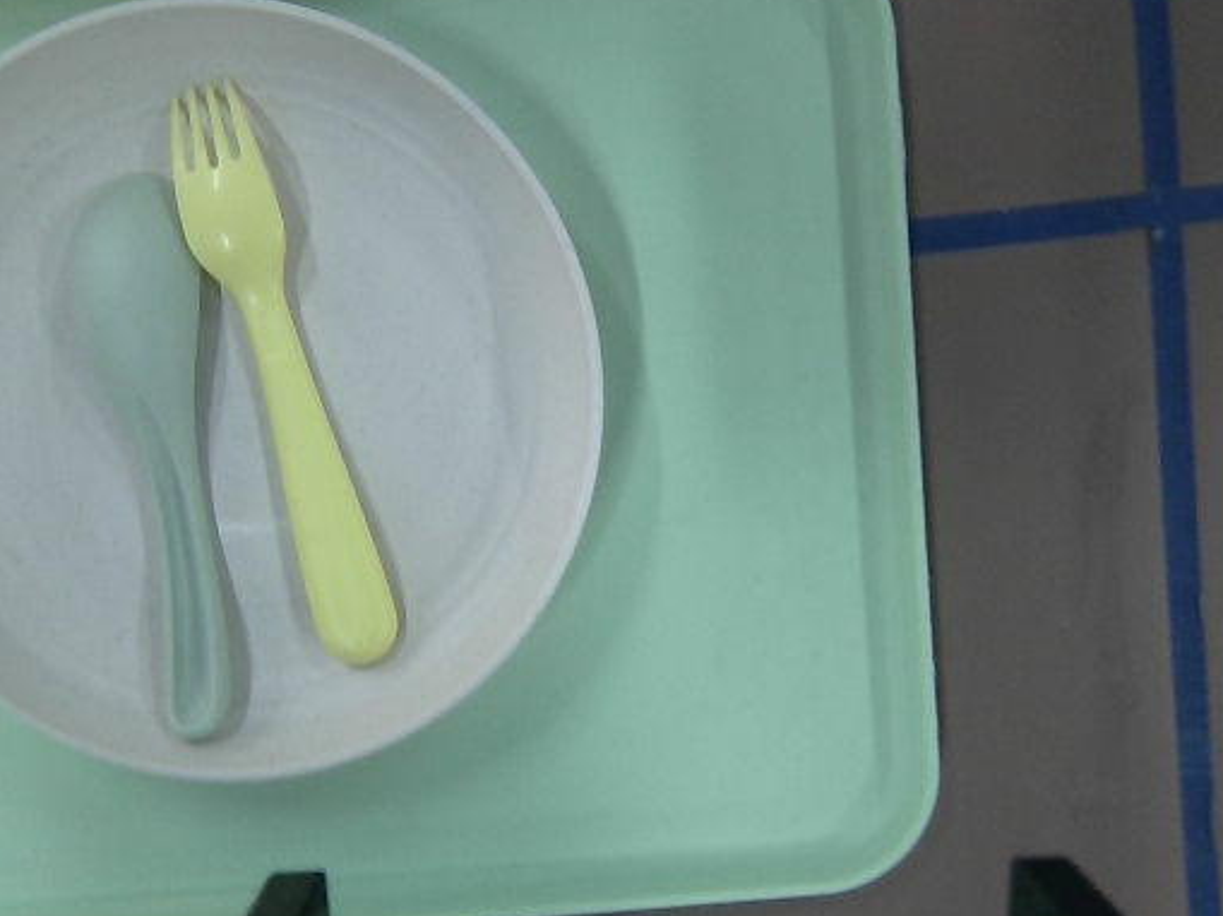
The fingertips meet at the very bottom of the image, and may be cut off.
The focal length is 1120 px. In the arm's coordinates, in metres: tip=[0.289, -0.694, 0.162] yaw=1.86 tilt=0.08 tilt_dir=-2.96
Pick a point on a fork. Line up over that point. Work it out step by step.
Fork: pixel (224, 193)
Where the gripper would land: (623, 687)
Offset right in the image ≈ -0.098 m
Offset up in the image ≈ 0.129 m
Image right, in the arm's axes = (cos(yaw), sin(yaw)) = (cos(1.86), sin(1.86)) = (-0.285, 0.958)
Image up, in the arm's axes = (-sin(yaw), cos(yaw)) = (-0.958, -0.285)
Move = offset right · image right + offset up · image up = -0.098 · (-0.285, 0.958) + 0.129 · (-0.958, -0.285) = (-0.096, -0.131) m
New position = tip + move = (0.289, -0.694) + (-0.096, -0.131) = (0.193, -0.825) m
Distance to move = √((-0.096)² + (-0.131)²) = 0.162 m
Lined up before the move (within 0.02 m)? 0.162 ≥ 0.02, so no
